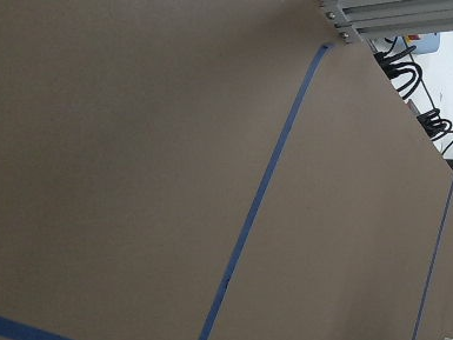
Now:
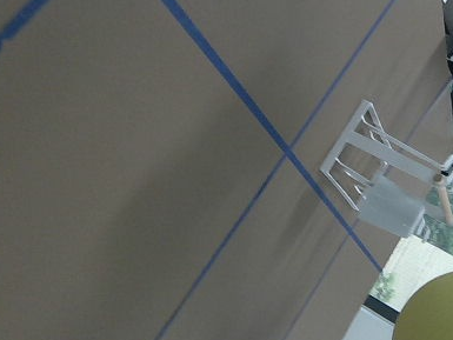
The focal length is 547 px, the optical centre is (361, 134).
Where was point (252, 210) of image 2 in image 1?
out of view
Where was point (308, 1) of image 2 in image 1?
[362, 306]
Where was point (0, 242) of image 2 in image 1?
out of view
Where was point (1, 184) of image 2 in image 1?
out of view
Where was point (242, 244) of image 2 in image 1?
out of view
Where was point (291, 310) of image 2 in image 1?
out of view
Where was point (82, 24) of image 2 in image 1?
out of view
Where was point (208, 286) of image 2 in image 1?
out of view
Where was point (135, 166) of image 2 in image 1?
out of view
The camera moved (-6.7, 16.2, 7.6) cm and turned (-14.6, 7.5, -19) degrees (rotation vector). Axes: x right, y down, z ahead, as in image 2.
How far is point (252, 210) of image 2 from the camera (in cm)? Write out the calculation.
In image 1: out of view, so can't triangulate
Estimated depth ~ 69.3 cm
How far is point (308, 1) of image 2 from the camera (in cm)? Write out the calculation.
In image 1: (362, 306)
Lens distortion: small
Corrected for the turn = (362, 306) rotated by (14.6, -7.5, 19) degrees = (260, 145)
Shift in y = 145 - 1 = 144 px
Pixels from centre = 145 - 134 = 11 px
Depth = (focal length * move down - pixels from centre * move ahead) / shift = (547 * 16.2 - 11 * 7.6) / 144 = (8861.4 - 83.6) / 144 = 8777.8 / 144 = 61.0 cm
